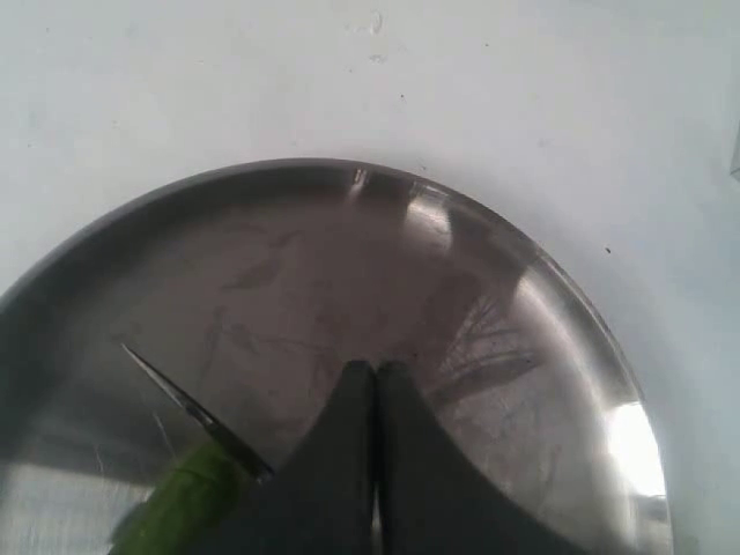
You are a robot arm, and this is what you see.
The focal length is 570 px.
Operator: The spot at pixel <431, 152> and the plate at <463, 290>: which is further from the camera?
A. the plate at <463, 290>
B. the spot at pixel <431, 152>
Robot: B
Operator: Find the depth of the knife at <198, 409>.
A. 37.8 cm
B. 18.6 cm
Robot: B
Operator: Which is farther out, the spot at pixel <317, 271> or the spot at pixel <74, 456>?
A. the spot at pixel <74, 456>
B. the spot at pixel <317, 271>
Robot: B
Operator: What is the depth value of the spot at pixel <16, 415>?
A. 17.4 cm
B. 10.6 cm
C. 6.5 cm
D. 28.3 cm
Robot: A
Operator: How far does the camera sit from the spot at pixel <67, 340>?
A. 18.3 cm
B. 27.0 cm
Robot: A
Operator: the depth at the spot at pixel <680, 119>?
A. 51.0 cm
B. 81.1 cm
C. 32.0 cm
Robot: C
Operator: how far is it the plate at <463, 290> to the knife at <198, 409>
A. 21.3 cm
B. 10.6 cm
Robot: B
